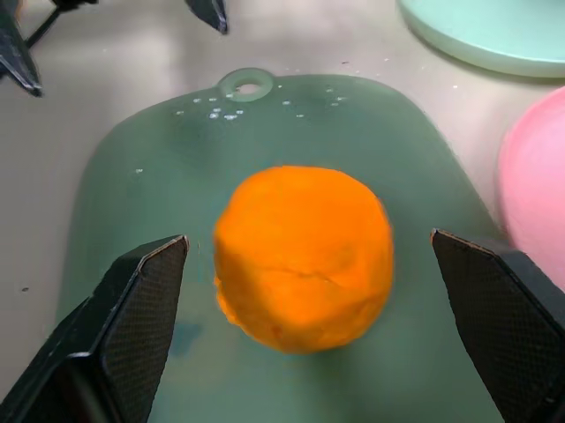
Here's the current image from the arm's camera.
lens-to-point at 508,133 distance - 19.5cm
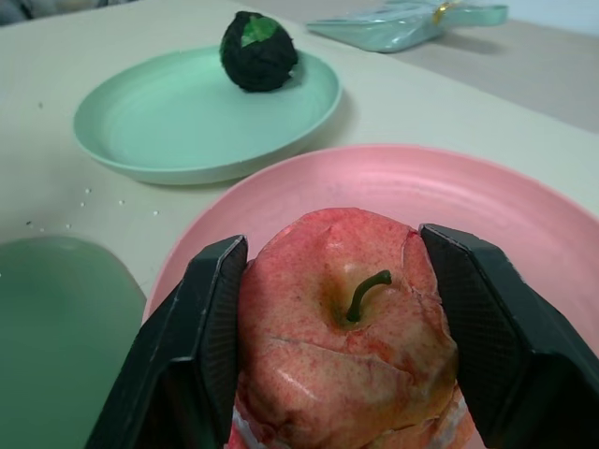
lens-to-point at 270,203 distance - 20.3cm
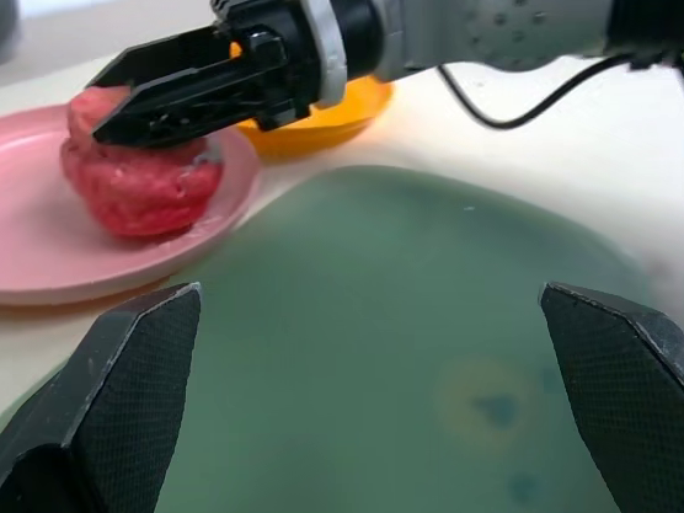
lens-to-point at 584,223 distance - 29.5cm
